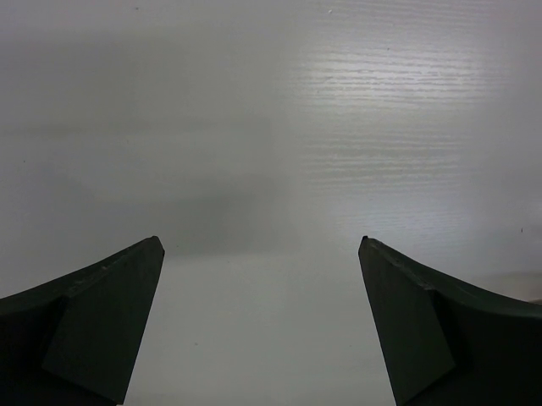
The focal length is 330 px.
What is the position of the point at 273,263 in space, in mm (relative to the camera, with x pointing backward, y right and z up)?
(-263, -1, -48)

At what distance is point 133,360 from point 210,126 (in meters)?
0.15

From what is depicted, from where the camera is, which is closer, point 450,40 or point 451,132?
point 450,40

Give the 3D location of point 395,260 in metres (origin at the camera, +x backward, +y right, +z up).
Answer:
(-0.110, 0.040, -0.019)

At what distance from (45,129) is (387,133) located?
0.23 meters

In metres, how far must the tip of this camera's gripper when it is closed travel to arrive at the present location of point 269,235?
0.11

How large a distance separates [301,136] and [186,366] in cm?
22.4

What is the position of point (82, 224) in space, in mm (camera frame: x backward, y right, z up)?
(-241, -140, -16)

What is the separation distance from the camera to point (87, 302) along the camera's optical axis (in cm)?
9.0

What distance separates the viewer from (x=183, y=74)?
211 millimetres

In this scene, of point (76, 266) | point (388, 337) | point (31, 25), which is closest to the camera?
point (388, 337)

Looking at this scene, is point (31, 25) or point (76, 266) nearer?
point (31, 25)

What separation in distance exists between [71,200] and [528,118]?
1.093ft

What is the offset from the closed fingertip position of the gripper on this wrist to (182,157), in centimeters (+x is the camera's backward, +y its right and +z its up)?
(-8.0, -5.7, 5.0)

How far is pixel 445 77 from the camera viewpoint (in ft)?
0.73

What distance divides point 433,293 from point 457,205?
20.4cm

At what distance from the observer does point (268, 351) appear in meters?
0.29

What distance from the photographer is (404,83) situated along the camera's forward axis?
22.2 cm

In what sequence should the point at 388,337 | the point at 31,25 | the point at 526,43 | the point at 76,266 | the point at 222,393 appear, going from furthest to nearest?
the point at 222,393, the point at 76,266, the point at 526,43, the point at 31,25, the point at 388,337

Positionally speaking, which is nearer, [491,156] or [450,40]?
[450,40]

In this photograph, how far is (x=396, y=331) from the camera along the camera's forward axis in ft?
0.34

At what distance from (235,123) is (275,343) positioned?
19.2 cm

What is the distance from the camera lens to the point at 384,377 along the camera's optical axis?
0.32m

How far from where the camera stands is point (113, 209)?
0.24 m

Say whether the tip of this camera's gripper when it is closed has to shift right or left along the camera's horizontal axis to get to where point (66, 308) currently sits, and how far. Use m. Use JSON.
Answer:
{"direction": "left", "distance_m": 0.044}

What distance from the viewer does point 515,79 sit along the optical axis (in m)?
0.23

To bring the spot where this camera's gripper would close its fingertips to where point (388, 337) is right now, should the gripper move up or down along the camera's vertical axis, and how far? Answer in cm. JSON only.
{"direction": "down", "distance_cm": 2.7}
